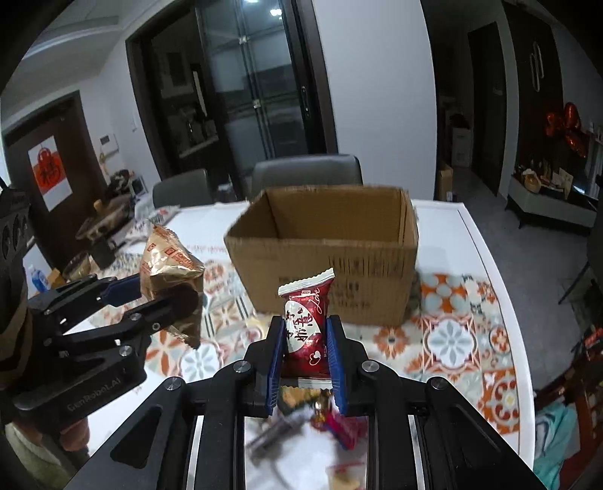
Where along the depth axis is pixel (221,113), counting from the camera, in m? 1.359
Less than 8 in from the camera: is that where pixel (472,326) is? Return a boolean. False
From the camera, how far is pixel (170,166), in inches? 69.0
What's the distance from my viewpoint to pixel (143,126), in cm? 138.8
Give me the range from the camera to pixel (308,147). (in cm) 139.1
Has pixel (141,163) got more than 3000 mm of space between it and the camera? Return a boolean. False
